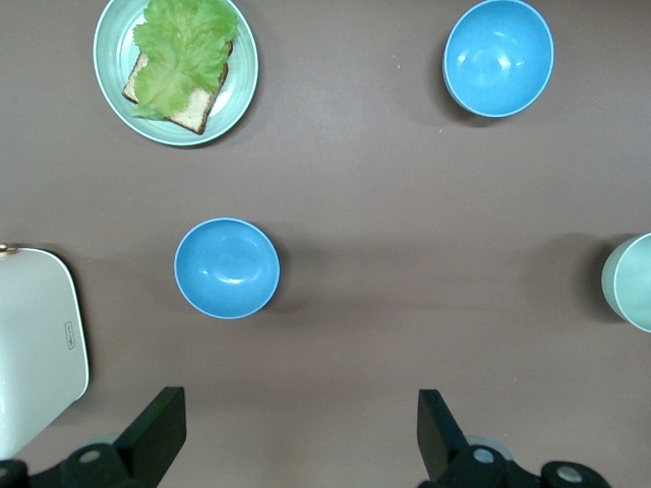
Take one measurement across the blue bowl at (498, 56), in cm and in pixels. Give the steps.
True size ≈ 12.9 cm
Edges: (444, 58), (552, 58)
Size in the image = 552 − 444 = 108 px
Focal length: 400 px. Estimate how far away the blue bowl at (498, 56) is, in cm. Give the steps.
Depth = focal length × true size ÷ size in the image = 400 × 12.9 ÷ 108 = 47.8 cm
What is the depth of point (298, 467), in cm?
63.0
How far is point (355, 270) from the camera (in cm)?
56.7
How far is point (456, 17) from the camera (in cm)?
50.5
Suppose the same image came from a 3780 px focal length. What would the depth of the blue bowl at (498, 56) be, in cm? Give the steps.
Depth = focal length × true size ÷ size in the image = 3780 × 12.9 ÷ 108 = 451.5 cm
